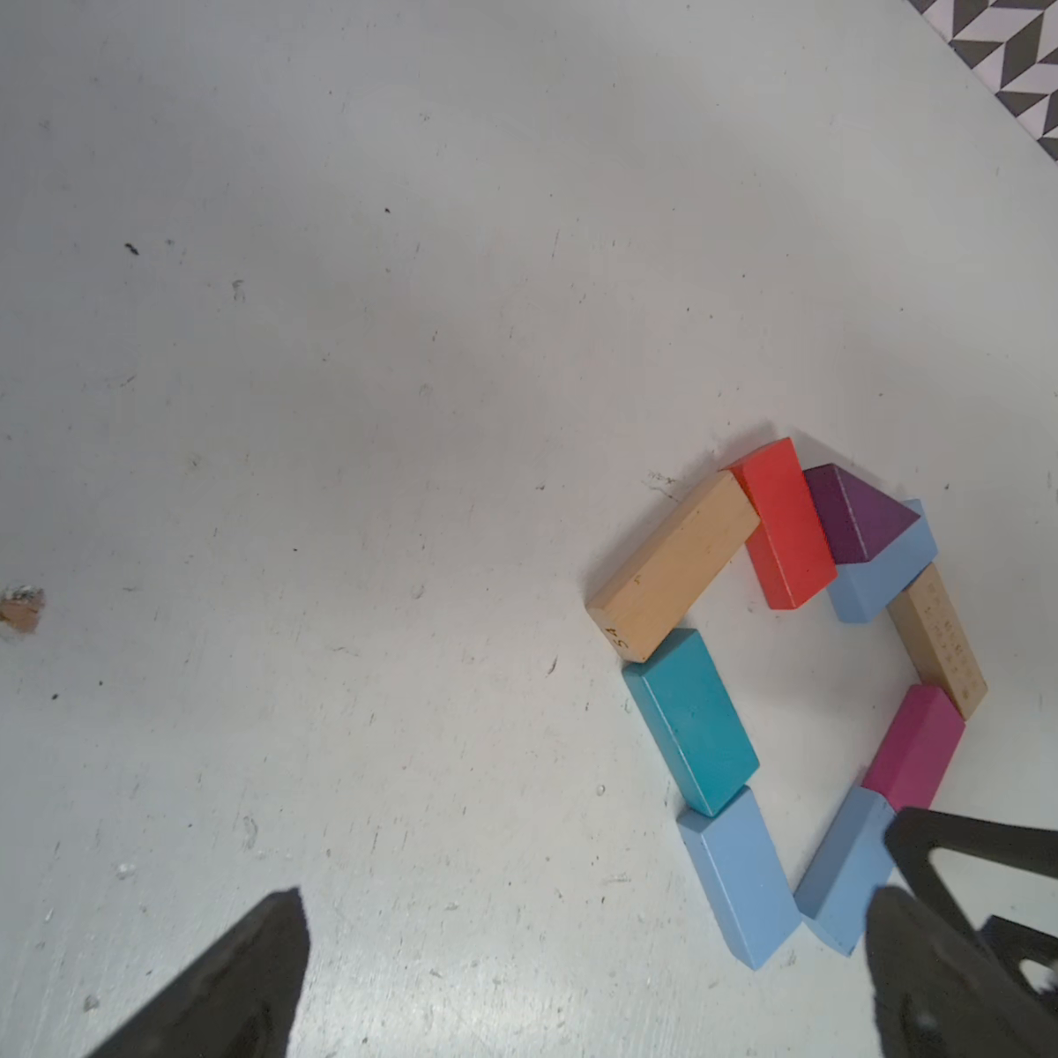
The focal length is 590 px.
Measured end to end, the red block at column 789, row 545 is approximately 63 mm.
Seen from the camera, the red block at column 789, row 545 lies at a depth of 246 mm.
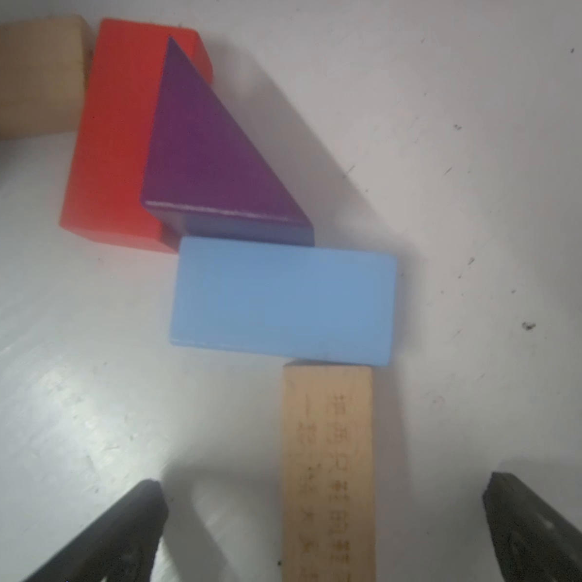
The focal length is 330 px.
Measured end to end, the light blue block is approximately 58 mm.
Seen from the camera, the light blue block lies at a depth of 87 mm.
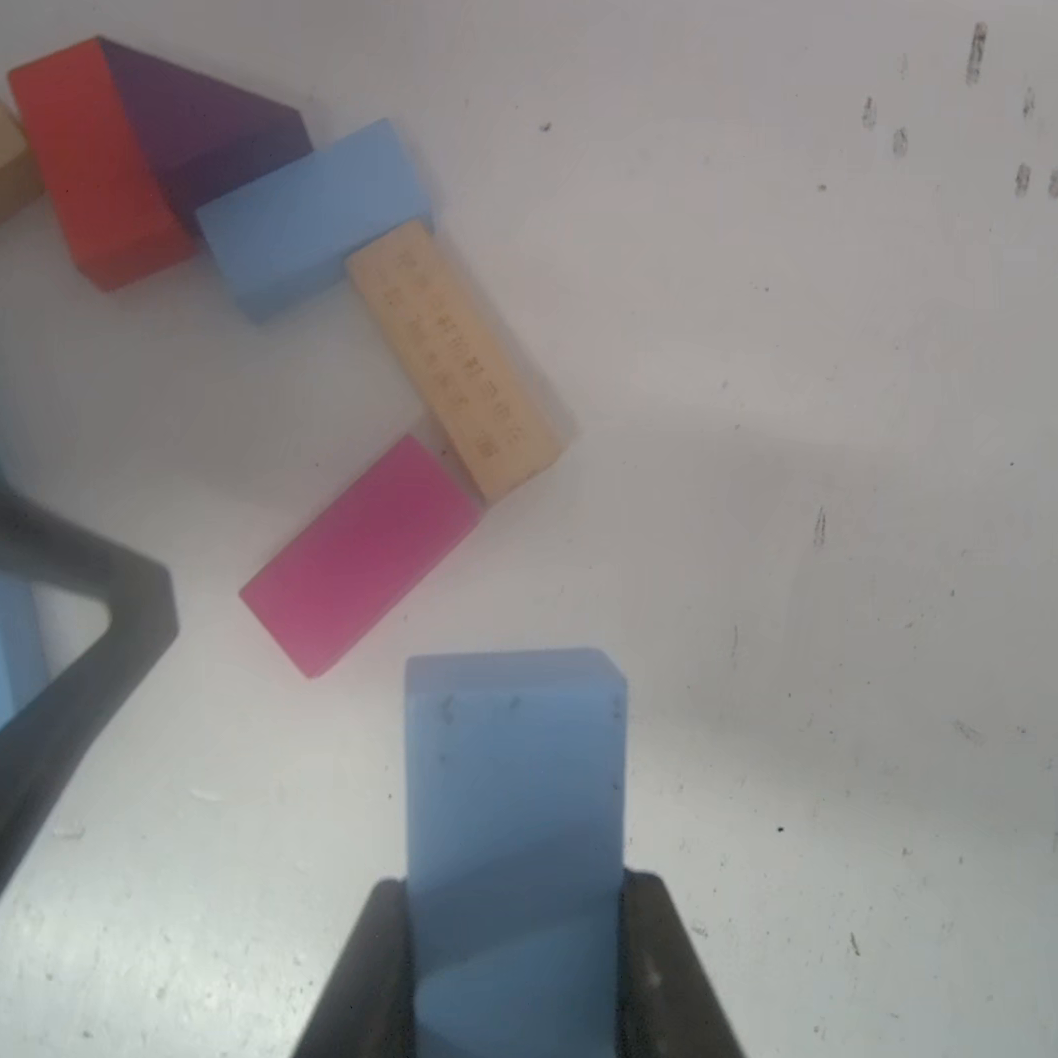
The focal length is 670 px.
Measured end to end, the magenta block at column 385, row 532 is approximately 57 mm.
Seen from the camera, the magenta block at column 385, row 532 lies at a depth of 167 mm.
